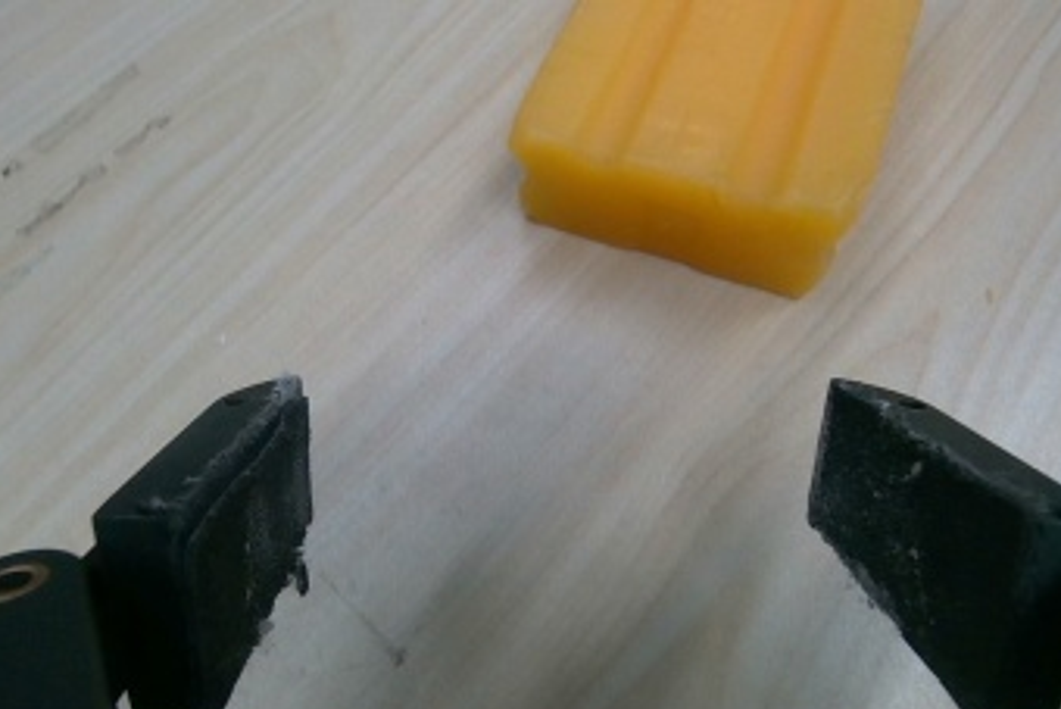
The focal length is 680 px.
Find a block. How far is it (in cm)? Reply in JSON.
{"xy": [725, 132], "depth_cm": 13.1}
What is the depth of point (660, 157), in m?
0.131
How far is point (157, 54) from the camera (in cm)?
21.3
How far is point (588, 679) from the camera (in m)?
0.125
